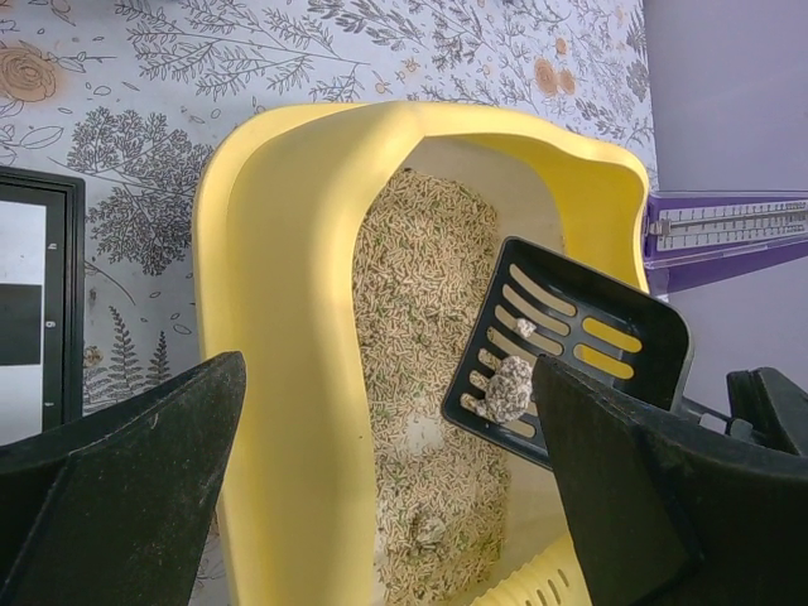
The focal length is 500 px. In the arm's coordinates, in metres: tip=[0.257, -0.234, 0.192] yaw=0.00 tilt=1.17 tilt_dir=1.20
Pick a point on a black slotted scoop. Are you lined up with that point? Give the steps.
Black slotted scoop: at (599, 325)
Where the gripper would land if lowered straight down: (340, 369)
Gap right in the picture: about 0.156 m
Gap up in the picture: about 0.026 m
Picture right, in the arm's axes = (cos(yaw), sin(yaw)) = (cos(0.00), sin(0.00)) = (1.000, 0.000)
Picture up, in the arm's axes = (-sin(yaw), cos(yaw)) = (0.000, 1.000)
Move = gap right * picture right + gap up * picture up = 0.156 * (1.000, 0.000) + 0.026 * (0.000, 1.000) = (0.156, 0.026) m
New position = tip + move = (0.257, -0.234) + (0.156, 0.026) = (0.413, -0.208) m
Length of the move = sqrt(0.156^2 + 0.026^2) = 0.158 m
Lined up (within 0.02 m)? 0.158 >= 0.02, so no
